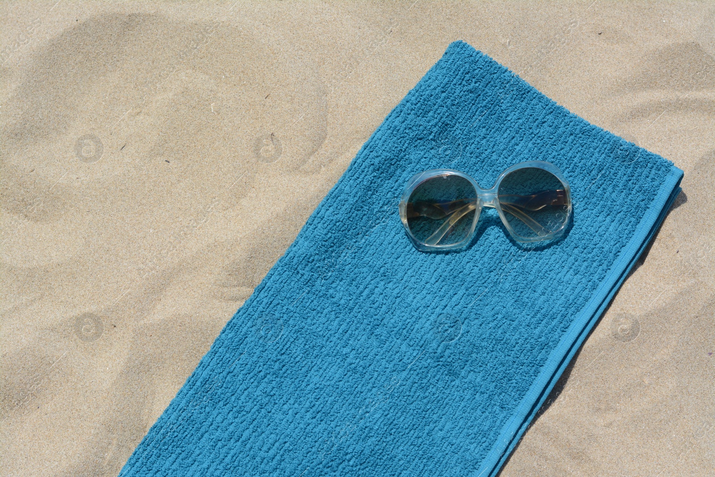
depth at the spot at 13,74 - 53 cm
lens-to-sunglasses distance - 47 cm
the tinted lens at pixel 442,210 distance to camera - 47 cm
dist the tinted lens at pixel 442,210 to the sunglasses at pixel 464,201 - 2 cm
the spot at 201,145 z-depth - 52 cm
estimated depth of the spot at 704,9 - 53 cm
